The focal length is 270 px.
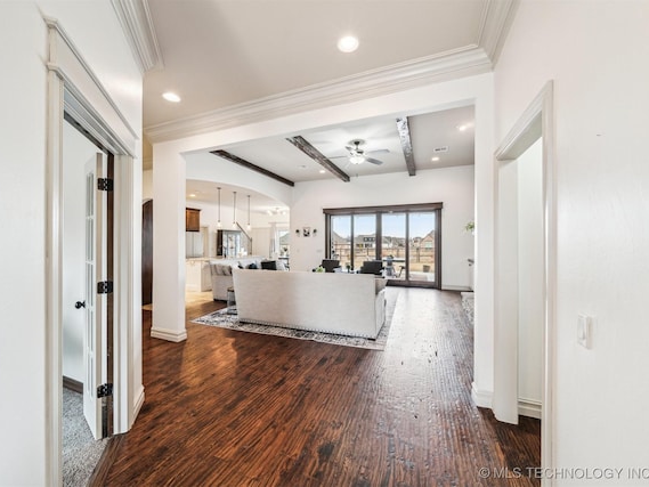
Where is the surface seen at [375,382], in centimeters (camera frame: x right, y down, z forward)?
(49, 131, 258)

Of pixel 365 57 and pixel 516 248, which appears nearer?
pixel 516 248

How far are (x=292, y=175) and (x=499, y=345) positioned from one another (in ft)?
22.3

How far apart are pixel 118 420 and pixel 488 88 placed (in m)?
3.79

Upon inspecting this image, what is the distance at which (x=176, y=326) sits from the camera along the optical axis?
3.64 m

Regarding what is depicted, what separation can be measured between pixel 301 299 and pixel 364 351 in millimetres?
1170

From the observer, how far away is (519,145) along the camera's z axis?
1.80 metres

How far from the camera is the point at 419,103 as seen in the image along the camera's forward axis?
2.55 m

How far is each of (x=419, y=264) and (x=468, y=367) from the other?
526cm

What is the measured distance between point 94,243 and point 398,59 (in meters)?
2.85

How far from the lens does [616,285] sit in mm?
868

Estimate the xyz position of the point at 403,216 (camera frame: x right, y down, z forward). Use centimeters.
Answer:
(231, -80, 802)

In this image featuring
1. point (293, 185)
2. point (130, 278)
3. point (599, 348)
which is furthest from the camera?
point (293, 185)

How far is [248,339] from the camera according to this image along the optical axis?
3727mm

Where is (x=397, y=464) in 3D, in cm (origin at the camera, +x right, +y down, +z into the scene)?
(44, 133, 164)

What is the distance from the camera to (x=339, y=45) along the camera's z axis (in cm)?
223

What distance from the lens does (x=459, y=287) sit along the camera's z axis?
7324mm

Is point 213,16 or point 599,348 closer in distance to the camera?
point 599,348

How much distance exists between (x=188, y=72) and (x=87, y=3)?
134 centimetres

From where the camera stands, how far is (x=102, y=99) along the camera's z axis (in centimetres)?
148

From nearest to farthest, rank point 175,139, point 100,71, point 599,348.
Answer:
point 599,348 → point 100,71 → point 175,139

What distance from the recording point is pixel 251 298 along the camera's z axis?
170 inches

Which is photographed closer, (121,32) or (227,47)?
(121,32)
